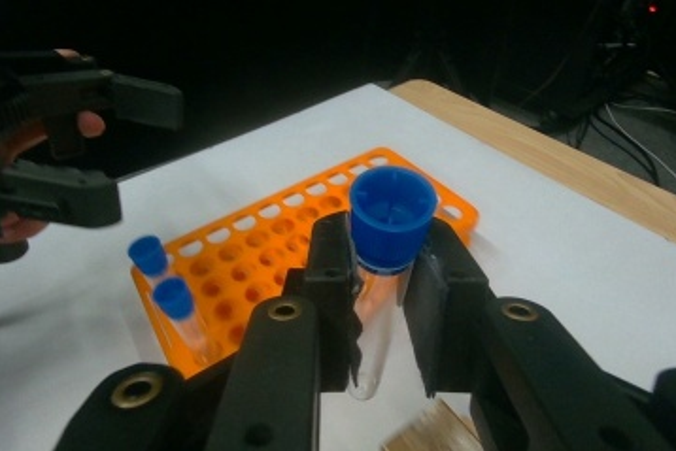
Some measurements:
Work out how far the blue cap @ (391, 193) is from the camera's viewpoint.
Maybe 7.7 centimetres.

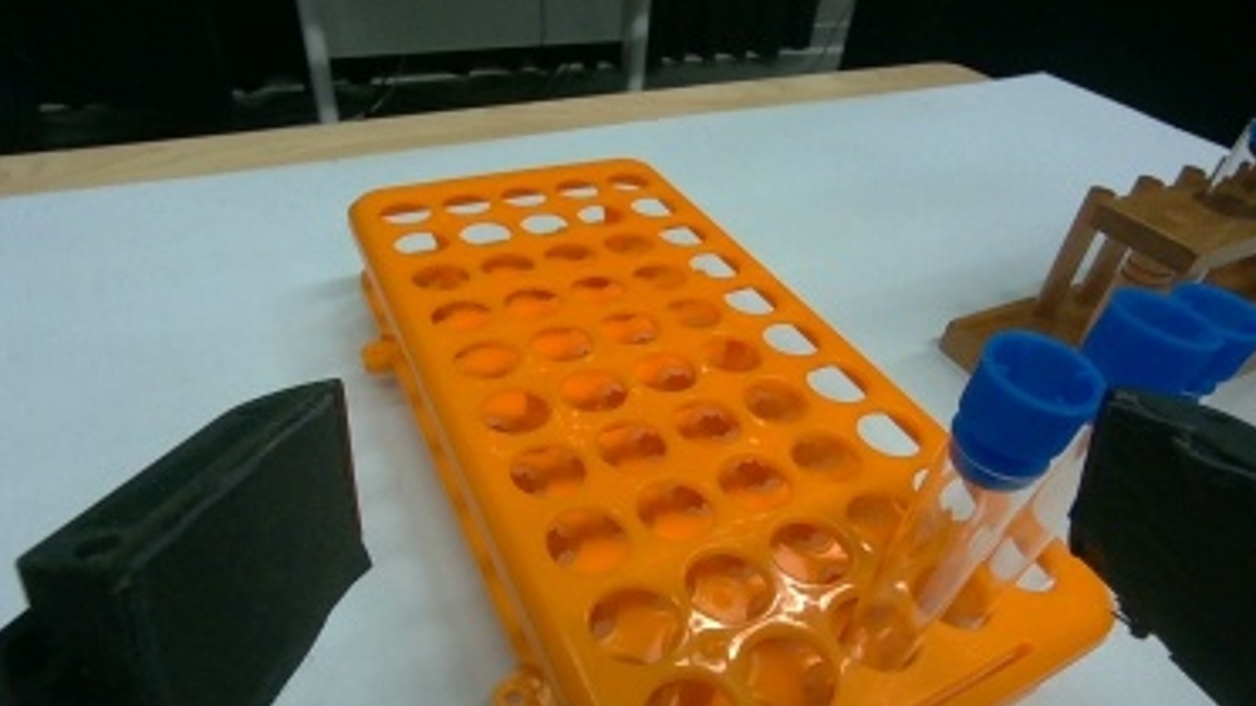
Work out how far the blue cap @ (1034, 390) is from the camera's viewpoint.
Maybe 10.1 centimetres.

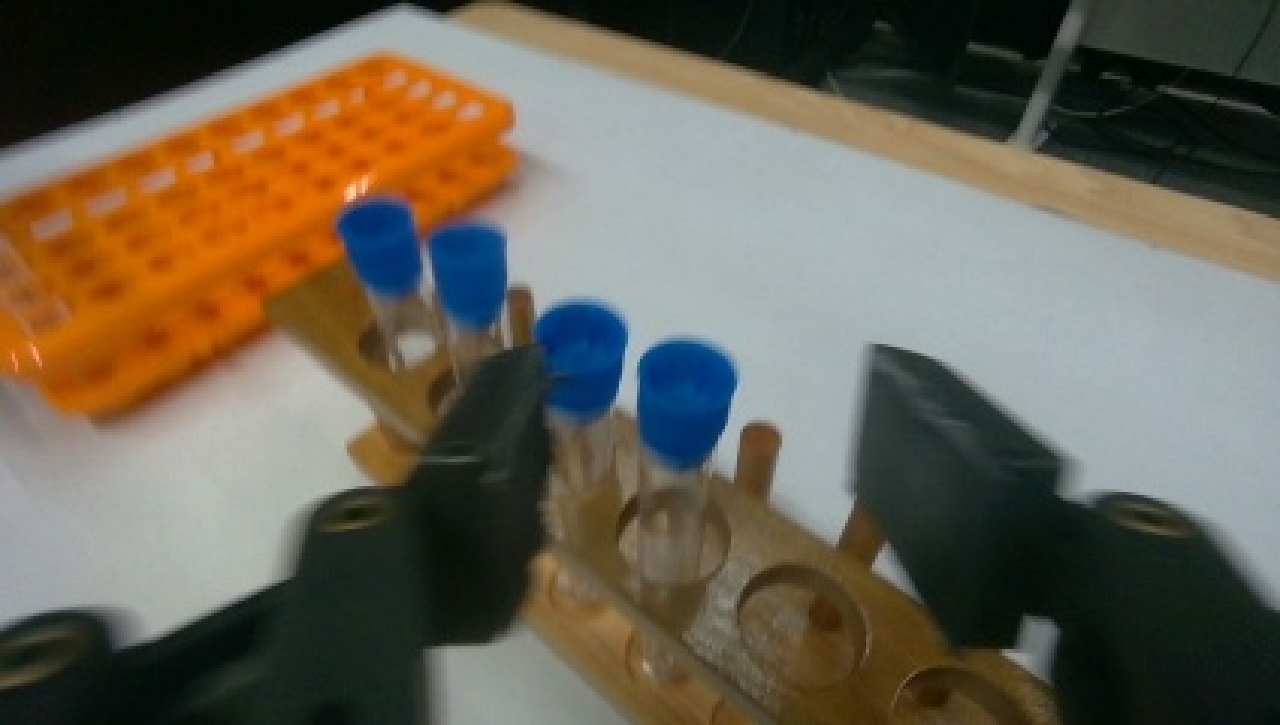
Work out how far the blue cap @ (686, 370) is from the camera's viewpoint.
Maybe 11.0 centimetres.

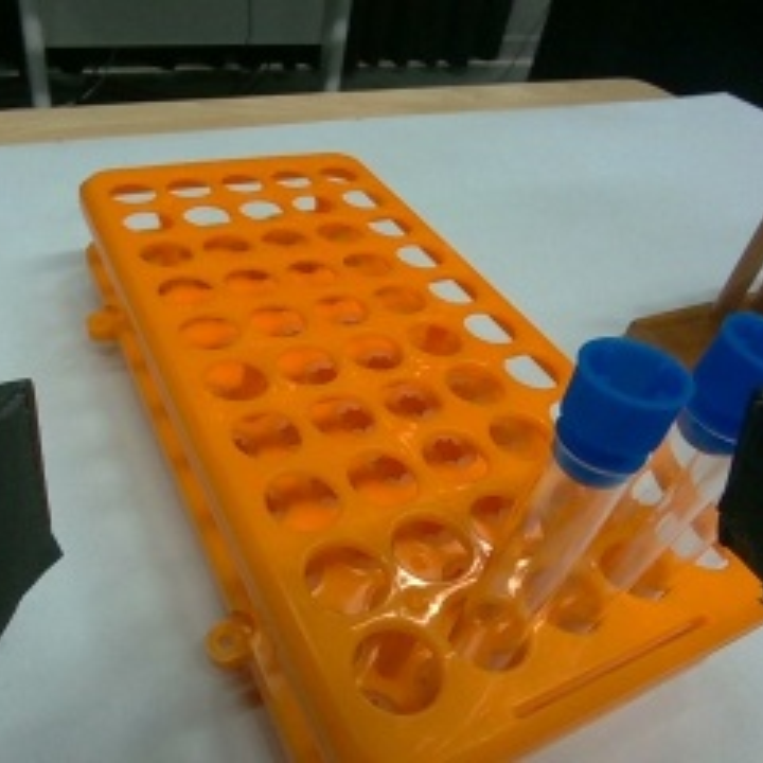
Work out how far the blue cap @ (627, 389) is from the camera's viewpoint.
Maybe 10.3 centimetres.

